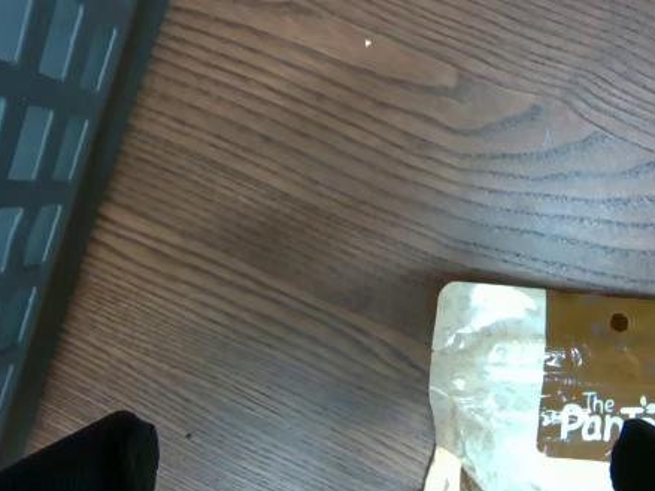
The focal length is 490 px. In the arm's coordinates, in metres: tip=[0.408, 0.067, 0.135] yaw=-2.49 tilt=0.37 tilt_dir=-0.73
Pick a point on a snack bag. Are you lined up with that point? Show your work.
Snack bag: pixel (560, 364)
Spot straight below the gripper: (398, 312)
Offset right in the picture ≈ 0.066 m
Offset up in the picture ≈ -0.013 m
Picture right, in the arm's axes = (cos(yaw), sin(yaw)) = (cos(-2.49), sin(-2.49)) = (-0.795, -0.606)
Picture up, in the arm's axes = (-sin(yaw), cos(yaw)) = (0.606, -0.795)
Move = offset right · picture right + offset up · picture up = 0.066 · (-0.795, -0.606) + (-0.013) · (0.606, -0.795) = (-0.060, -0.030) m
New position = tip + move = (0.408, 0.067) + (-0.060, -0.030) = (0.348, 0.037) m
Length of the move = √((-0.060)² + (-0.030)²) = 0.067 m
Lined up (within 0.02 m)? 0.067 ≥ 0.02, so no
